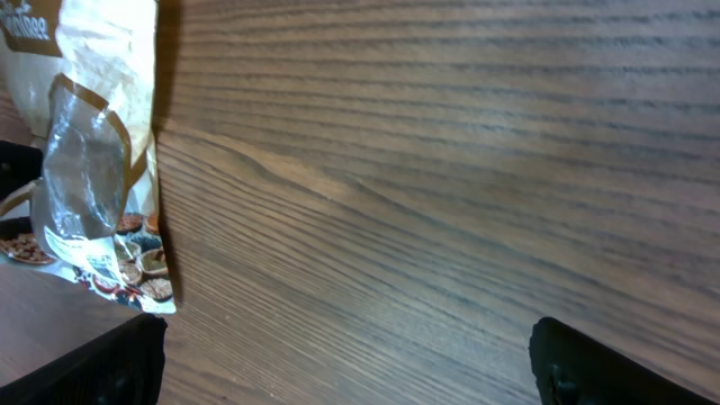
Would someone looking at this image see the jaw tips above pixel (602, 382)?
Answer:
Yes.
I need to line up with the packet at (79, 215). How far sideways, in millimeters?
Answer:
Left by 160 mm.
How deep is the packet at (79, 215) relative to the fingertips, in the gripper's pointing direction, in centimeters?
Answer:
11.3 cm.
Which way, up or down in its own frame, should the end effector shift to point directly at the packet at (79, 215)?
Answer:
Down.
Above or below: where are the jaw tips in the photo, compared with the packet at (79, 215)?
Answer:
Below.
